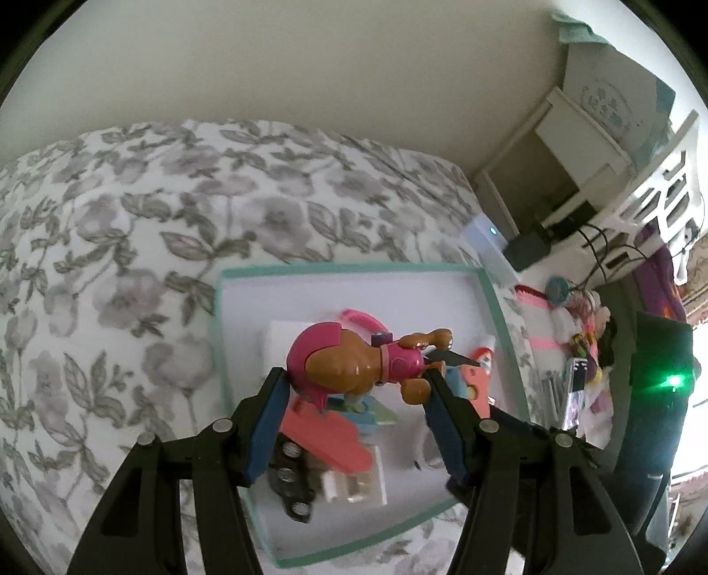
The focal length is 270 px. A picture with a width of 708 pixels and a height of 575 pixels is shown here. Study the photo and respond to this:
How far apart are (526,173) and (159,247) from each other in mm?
706

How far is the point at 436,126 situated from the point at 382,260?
33.2 centimetres

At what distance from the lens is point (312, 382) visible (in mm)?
104

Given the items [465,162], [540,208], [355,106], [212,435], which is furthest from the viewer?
[540,208]

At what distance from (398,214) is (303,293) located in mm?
173

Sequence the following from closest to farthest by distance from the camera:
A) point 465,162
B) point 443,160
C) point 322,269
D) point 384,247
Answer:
1. point 322,269
2. point 384,247
3. point 443,160
4. point 465,162

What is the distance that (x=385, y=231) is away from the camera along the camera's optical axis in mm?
299

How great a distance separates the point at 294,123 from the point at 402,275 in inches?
12.44

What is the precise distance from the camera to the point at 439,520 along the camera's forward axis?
0.194 m

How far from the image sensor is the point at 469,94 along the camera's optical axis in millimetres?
346

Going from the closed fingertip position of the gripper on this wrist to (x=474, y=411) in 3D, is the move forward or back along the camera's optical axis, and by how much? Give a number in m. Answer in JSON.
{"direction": "back", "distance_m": 0.046}

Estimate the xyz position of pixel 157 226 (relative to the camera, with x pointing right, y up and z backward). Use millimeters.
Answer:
(-194, 77, -210)

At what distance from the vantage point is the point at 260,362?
7.95 inches

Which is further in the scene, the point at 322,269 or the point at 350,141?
the point at 350,141

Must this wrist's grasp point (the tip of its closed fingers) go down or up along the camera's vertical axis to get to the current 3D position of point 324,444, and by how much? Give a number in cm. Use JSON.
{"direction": "down", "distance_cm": 5.1}

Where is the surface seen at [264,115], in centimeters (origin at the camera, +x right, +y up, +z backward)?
(-14.0, 30.0, -33.9)

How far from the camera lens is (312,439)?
0.490 feet

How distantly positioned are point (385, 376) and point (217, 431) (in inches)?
2.77

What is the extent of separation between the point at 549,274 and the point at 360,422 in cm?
42.9

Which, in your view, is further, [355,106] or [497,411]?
[355,106]

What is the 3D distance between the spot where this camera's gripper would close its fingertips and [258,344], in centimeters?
10.7

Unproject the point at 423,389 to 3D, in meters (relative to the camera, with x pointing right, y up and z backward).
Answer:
(0.029, -0.035, -0.104)

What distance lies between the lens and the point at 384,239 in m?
0.299

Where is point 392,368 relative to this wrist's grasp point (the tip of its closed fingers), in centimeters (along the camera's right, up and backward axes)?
(1.7, 0.8, 1.8)

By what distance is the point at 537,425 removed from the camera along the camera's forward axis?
14.3 cm

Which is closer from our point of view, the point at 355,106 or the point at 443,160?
the point at 355,106

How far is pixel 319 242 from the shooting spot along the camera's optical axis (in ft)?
0.889
